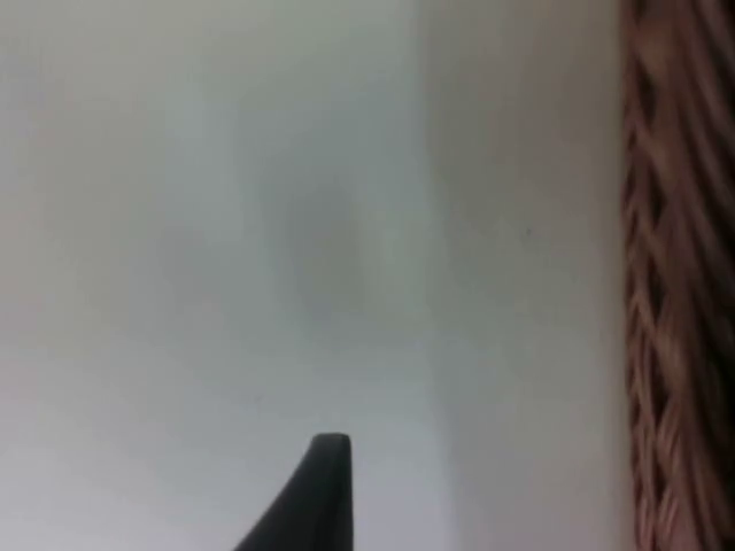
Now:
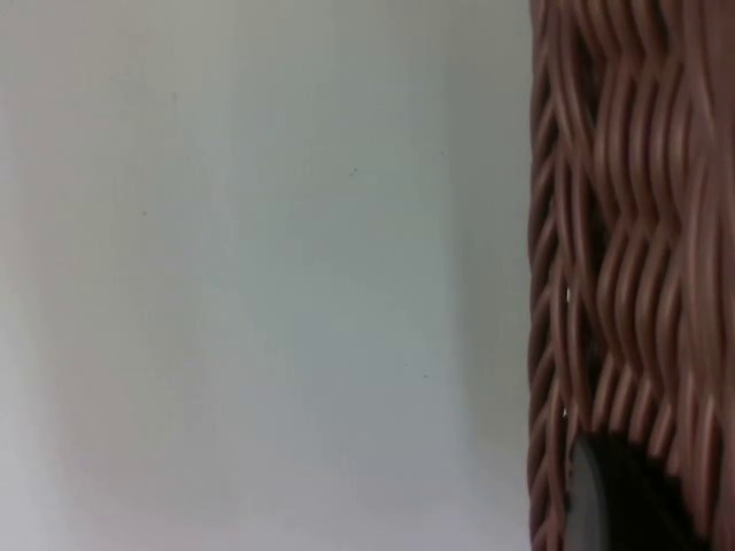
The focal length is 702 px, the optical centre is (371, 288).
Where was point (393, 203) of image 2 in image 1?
[588, 262]
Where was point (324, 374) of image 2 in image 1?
[550, 530]
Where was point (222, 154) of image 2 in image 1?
[317, 289]
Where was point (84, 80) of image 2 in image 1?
[102, 265]
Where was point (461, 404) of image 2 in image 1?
out of view
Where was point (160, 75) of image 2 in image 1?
[198, 216]
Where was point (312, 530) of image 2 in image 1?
out of view
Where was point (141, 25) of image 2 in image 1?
[150, 157]
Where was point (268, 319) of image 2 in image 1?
[449, 485]
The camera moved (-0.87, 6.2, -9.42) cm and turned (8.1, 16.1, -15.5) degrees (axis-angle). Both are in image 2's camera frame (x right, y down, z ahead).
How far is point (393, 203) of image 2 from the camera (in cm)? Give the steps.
Same point in image 1: (588, 262)
Lens distortion: small
Without the rotation = (588, 262) rotated by (-8.1, -16.1, 15.5) degrees = (373, 391)
Shift in y = 391 - 203 = 188 px
Pixels from centre = 391 - 288 = 103 px
Depth = (focal length * move down - pixels from centre * move ahead) / shift = (702 * 6.2 - 103 * (-9.42)) / 188 = (4352.4 - (-970.26)) / 188 = 5322.66 / 188 = 28.3 cm
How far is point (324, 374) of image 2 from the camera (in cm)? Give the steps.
Same point in image 1: (550, 530)
Lens distortion: small
Without the rotation = (550, 530) rotated by (-8.1, -16.1, 15.5) degrees = (268, 656)
Shift in y = 656 - 374 = 282 px
Pixels from centre = 656 - 288 = 368 px
Depth = (focal length * move down - pixels from centre * move ahead) / shift = (702 * 6.2 - 368 * (-9.42)) / 282 = (4352.4 - (-3466.56)) / 282 = 7818.96 / 282 = 27.7 cm
